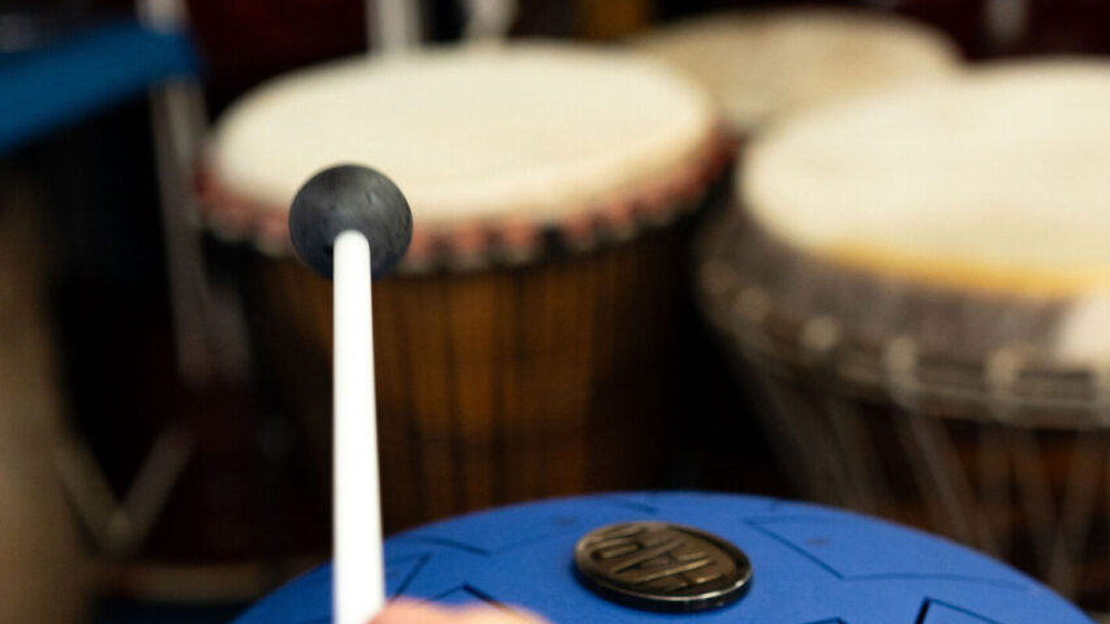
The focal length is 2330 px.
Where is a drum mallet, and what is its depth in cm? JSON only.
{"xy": [351, 254], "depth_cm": 54.8}
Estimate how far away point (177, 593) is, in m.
1.625
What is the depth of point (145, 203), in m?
1.631
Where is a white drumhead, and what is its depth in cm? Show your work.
Pixel: (469, 130)
Edges: (214, 138), (714, 117)
Span in the image = √((714 − 214)² + (138 − 117)²) = 500 px
Real span ≈ 26.1 cm
Distance from the camera = focal length × real span ÷ span in the image = 2330 × 26.1 ÷ 500 = 121.6 cm
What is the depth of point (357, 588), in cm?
50.7
